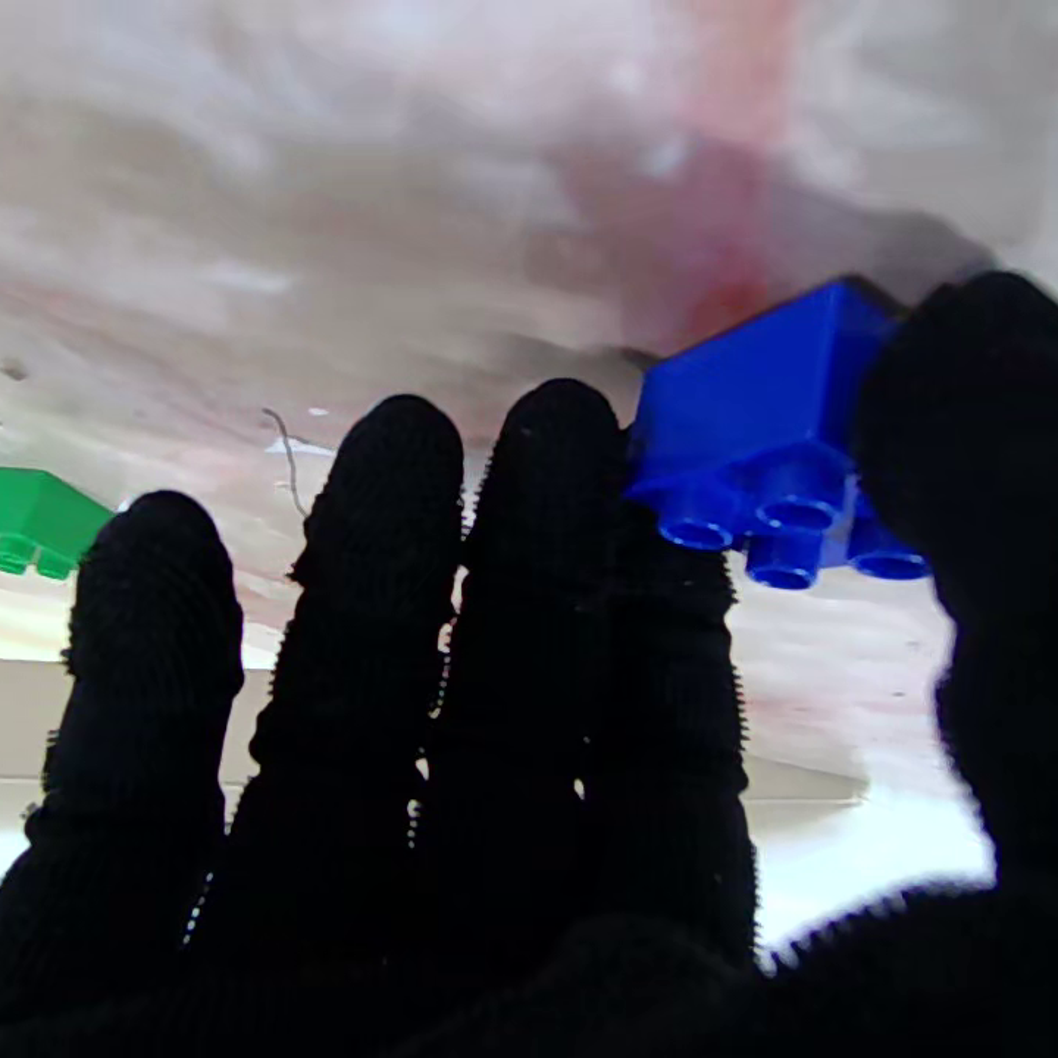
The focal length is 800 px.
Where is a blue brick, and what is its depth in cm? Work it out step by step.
Location: (742, 482)
Edge pixels: (749, 319), (784, 588)
Apparent size = sqrt((784 - 749)^2 + (588 - 319)^2) = 271 px
True size: about 3.7 cm
Distance from the camera = focal length * true size / apparent size = 800 * 3.7 / 271 = 10.9 cm
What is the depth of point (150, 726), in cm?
10.5
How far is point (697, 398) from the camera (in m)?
0.103
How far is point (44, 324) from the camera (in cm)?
14.0
